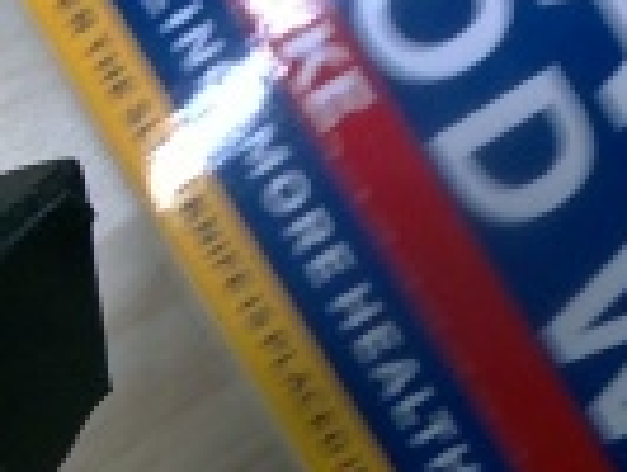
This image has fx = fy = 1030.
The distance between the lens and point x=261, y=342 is 0.066 meters.
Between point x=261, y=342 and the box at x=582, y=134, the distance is 0.024 meters.
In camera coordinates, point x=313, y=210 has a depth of 0.065 meters.
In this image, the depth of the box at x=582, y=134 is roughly 0.065 meters.
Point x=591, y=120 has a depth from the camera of 0.065 meters.
